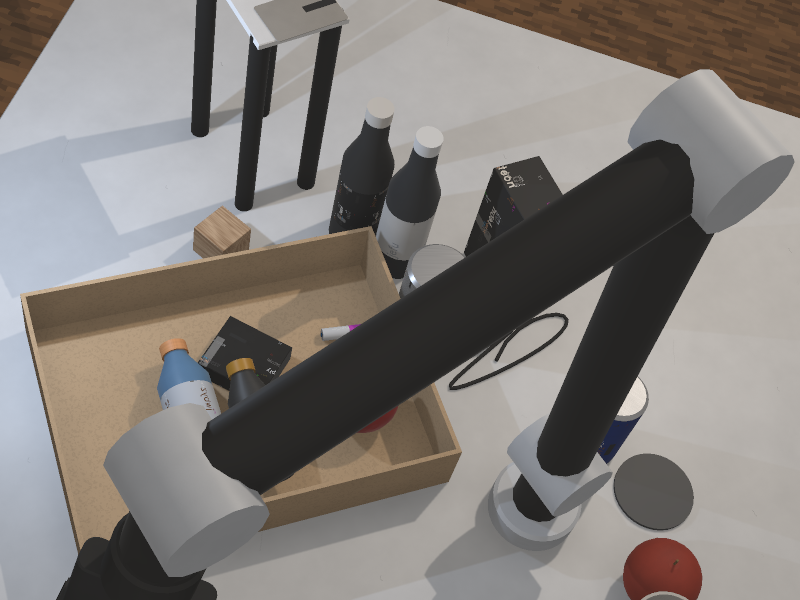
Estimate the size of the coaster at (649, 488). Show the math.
Physical size ≈ 9.0 cm
Edges: (621, 466), (685, 517)
Apparent size = √((685 - 621)² + (517 - 466)²) = 82 px
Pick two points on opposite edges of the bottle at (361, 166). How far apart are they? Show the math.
Physical size ≈ 5.7 cm
Edges: (342, 162), (392, 173)
Apparent size = √((392 - 342)² + (173 - 162)²) = 51 px
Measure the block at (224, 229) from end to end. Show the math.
Physical size ≈ 6.1 cm
Edges: (194, 235), (246, 225)
Apparent size = √((246 - 194)² + (235 - 225)²) = 53 px
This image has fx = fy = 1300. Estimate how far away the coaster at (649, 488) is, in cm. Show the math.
Depth = focal length × physical size / apparent size = 1300 × 9.0 / 82 = 142.7 cm
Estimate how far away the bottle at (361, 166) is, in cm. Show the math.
Depth = focal length × physical size / apparent size = 1300 × 5.7 / 51 = 145.3 cm
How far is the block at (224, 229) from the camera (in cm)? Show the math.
Depth = focal length × physical size / apparent size = 1300 × 6.1 / 53 = 149.6 cm
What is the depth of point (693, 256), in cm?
93.4
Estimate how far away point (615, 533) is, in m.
1.433
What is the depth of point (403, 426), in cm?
145.8
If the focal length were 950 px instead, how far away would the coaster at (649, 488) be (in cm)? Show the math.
Depth = focal length × physical size / apparent size = 950 × 9.0 / 82 = 104.3 cm
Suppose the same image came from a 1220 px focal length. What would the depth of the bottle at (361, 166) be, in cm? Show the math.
Depth = focal length × physical size / apparent size = 1220 × 5.7 / 51 = 136.4 cm
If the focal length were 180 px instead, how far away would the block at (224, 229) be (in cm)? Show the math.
Depth = focal length × physical size / apparent size = 180 × 6.1 / 53 = 20.7 cm
